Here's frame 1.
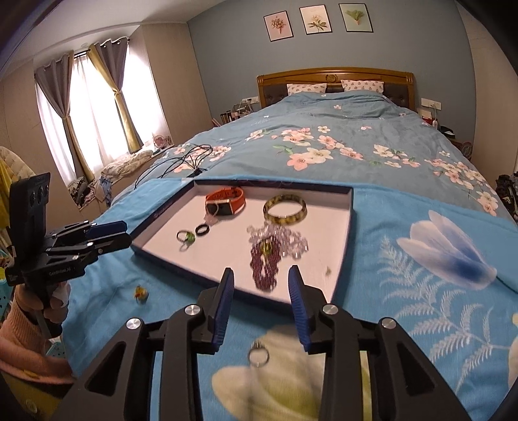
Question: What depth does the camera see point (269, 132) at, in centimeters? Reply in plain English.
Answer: Relative to the camera, point (269, 132) sits at a depth of 79.7 centimetres.

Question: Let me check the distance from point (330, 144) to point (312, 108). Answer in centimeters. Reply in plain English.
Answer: The segment joining point (330, 144) and point (312, 108) has a length of 81.0 centimetres.

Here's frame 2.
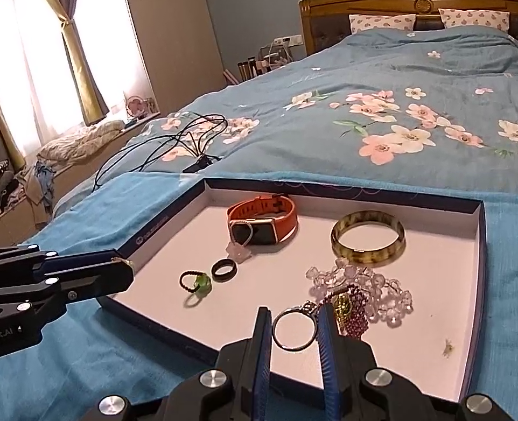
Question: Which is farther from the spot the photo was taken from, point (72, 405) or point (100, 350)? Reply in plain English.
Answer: Between point (72, 405) and point (100, 350), the one lying at greater depth is point (100, 350).

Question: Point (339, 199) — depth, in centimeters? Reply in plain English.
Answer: Point (339, 199) sits 29.9 centimetres from the camera.

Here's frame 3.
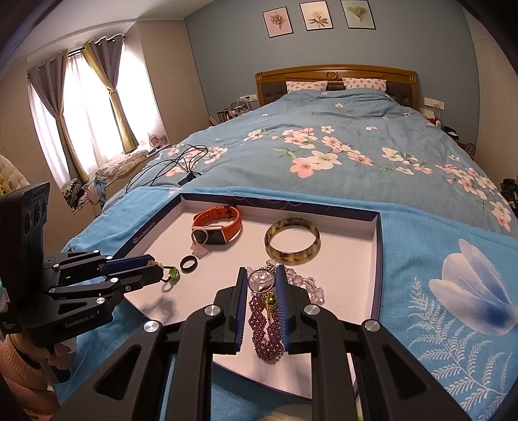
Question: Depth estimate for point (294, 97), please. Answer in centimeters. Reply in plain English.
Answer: The scene depth at point (294, 97) is 159.2 centimetres.

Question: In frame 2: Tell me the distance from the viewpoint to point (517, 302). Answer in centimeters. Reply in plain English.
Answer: From where the picture was taken, point (517, 302) is about 16.8 centimetres away.

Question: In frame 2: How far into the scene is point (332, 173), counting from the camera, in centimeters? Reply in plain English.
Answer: The camera sees point (332, 173) at a depth of 52.1 centimetres.

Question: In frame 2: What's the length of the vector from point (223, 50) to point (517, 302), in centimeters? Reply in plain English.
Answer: The distance from point (223, 50) to point (517, 302) is 310.2 centimetres.

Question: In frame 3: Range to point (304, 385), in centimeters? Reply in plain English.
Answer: Seen from the camera, point (304, 385) lies at a depth of 10.6 centimetres.

